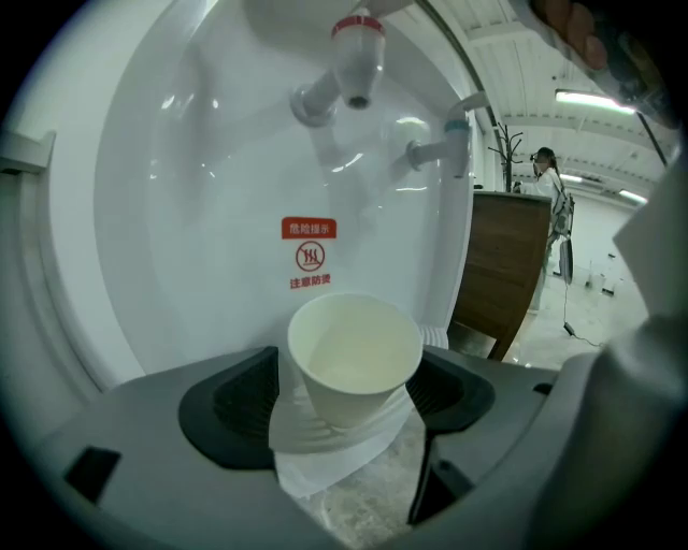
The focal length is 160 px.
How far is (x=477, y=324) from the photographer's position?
578 mm

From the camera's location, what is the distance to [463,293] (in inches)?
24.22

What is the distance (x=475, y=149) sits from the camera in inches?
39.75

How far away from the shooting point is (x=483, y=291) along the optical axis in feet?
1.801

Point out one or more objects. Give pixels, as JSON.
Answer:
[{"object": "cup", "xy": [354, 361]}]

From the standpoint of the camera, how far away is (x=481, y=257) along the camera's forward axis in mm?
534

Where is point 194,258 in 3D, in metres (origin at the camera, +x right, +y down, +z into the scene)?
(-0.069, -0.007, 0.058)

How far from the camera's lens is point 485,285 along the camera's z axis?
1.768 ft

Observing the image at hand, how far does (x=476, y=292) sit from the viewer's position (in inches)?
22.42

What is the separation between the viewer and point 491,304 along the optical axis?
0.524 metres

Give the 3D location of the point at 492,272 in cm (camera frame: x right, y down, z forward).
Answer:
(58.1, -0.4, 50.7)
